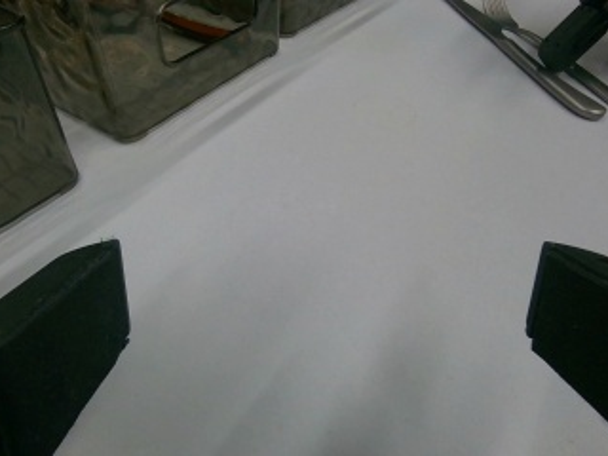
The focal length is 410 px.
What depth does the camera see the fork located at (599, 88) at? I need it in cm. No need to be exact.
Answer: 29cm
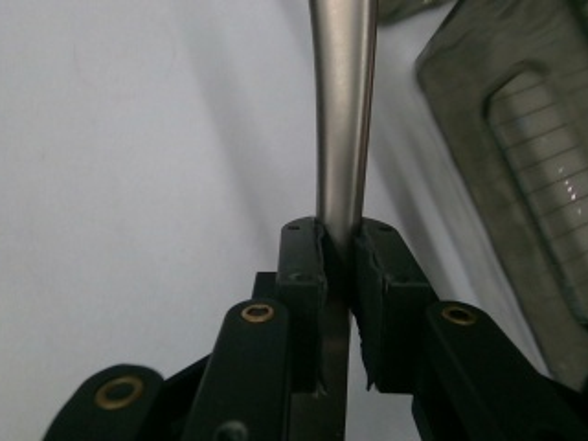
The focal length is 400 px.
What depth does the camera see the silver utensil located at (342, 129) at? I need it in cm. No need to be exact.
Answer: 8cm
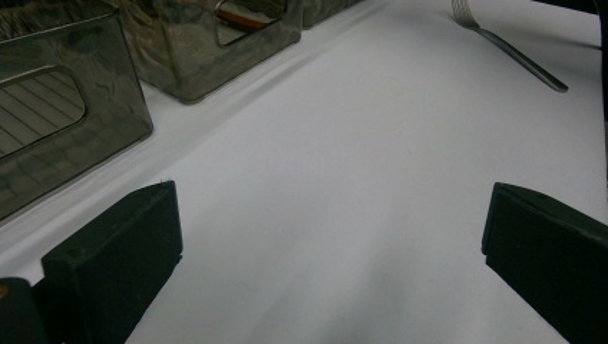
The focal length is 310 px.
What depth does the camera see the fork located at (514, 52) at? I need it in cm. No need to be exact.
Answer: 31cm
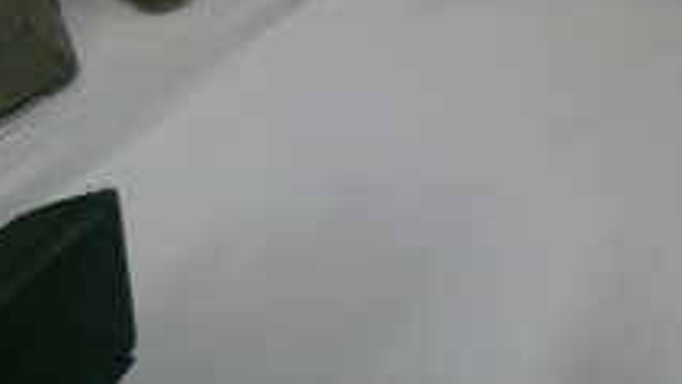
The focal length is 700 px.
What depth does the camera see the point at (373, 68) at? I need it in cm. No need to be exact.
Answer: 21cm
